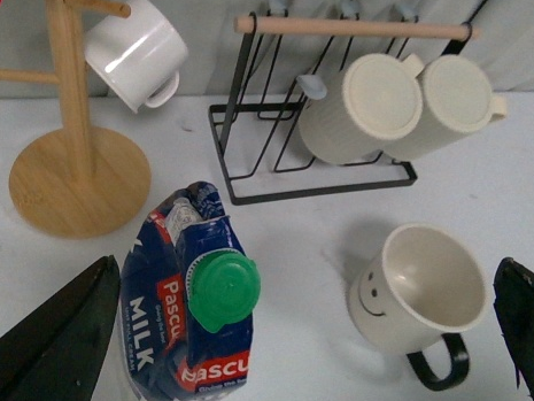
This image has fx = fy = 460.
Query: Pushing it away from the image centre, which direction does the cup at pixel x=422, y=292 go: left or right?
Result: right
Query: To remove the cup at pixel x=422, y=292 from the shot by discarding one half, left or right, which half goes?
Result: right
Query: In the camera's view, shifting the gripper which way, right or left, would widen the sideways gap to the small white mug at pixel x=370, y=106?
Result: left
Query: If you read the photo like a line of English text, does the small white mug at pixel x=370, y=106 come after or before the middle?
Result: after
